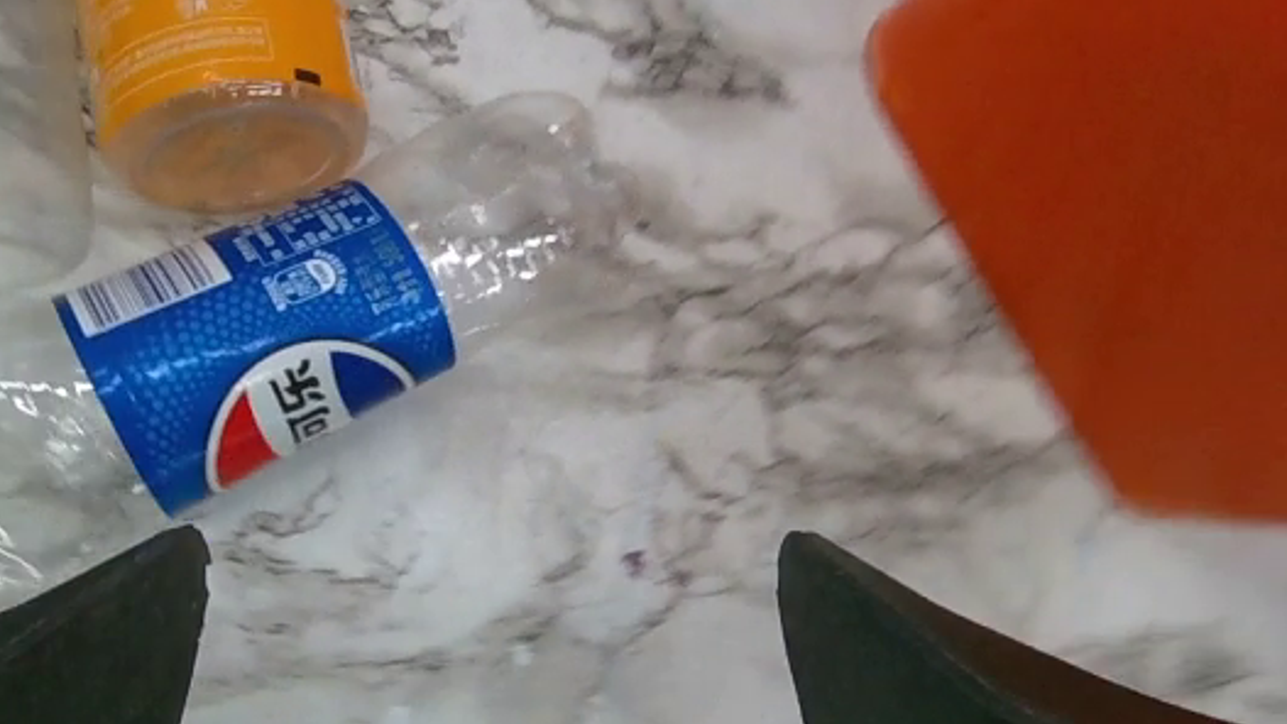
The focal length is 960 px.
1. A person stands across from the camera looking straight at it. To that person, is the blue label at <241, 346> on the left or right side of the blue-labelled bottle at <45, 434>?
left
2. If the blue label at <241, 346> and the blue-labelled bottle at <45, 434> were both pushed leftward across the camera's view, which of the blue label at <241, 346> or the blue-labelled bottle at <45, 434> would be in the lead?
the blue-labelled bottle
